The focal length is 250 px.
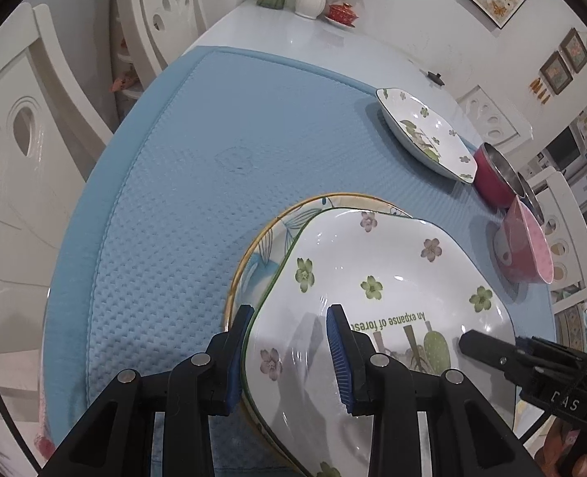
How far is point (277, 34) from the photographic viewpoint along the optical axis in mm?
412

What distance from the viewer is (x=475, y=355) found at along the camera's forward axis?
0.413ft

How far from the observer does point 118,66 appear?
26.21 inches

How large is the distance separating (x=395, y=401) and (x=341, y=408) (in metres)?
0.075

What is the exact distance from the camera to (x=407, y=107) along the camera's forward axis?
34.4cm

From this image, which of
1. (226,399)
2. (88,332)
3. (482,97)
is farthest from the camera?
(482,97)

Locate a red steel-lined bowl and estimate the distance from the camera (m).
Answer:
[495, 174], 0.287 m

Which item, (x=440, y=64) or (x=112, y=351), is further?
(x=440, y=64)

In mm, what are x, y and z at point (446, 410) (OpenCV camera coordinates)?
(44, 49, 51)

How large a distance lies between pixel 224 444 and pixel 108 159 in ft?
0.705

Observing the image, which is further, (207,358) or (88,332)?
(88,332)

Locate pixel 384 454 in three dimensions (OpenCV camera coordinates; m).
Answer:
(0.021, 0.049, 0.039)

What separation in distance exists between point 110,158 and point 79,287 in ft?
0.345

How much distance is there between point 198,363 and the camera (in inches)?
2.78

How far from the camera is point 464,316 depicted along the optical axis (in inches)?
6.08

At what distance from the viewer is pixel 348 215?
0.485ft

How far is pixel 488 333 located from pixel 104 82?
1.309 meters

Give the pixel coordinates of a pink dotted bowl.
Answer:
(528, 243)

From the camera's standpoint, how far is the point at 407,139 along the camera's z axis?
25.5 cm
